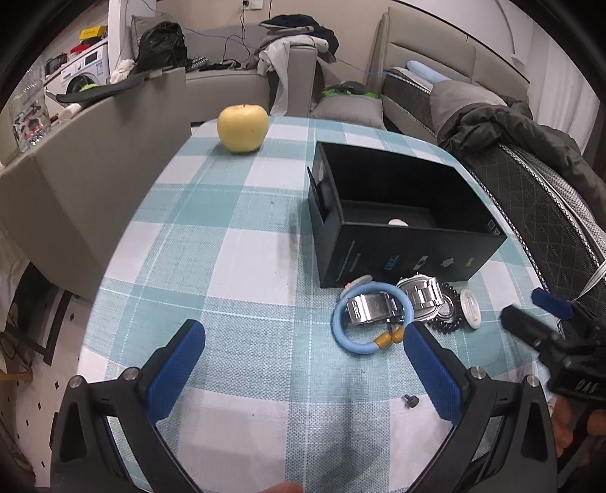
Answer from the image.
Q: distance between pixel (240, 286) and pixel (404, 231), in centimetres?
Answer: 12.9 centimetres
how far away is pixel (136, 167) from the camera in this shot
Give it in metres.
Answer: 0.263 metres
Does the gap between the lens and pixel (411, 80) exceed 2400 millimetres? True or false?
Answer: False
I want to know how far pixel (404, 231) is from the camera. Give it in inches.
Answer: 5.6 inches
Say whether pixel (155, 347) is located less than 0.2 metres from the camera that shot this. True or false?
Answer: True
